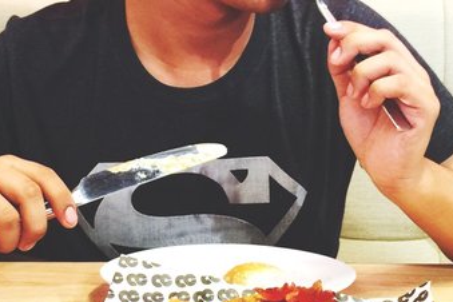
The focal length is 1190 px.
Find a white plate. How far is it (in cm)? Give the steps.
Position in the image: (245, 253)
Edges: (106, 263), (354, 271)
Size in pixels = sqrt((354 - 106)**2 + (271 - 263)**2) = 248 px
Real size ~ 20.5 cm
Distance from the camera = focal length * real size / size in pixels = 1190 * 20.5 / 248 = 98.4 cm
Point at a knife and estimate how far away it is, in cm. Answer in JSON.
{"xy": [115, 181], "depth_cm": 95.0}
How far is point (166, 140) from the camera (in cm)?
112.1
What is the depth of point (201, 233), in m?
1.127
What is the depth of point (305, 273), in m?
0.948
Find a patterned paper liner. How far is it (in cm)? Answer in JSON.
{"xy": [207, 290], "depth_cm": 90.0}
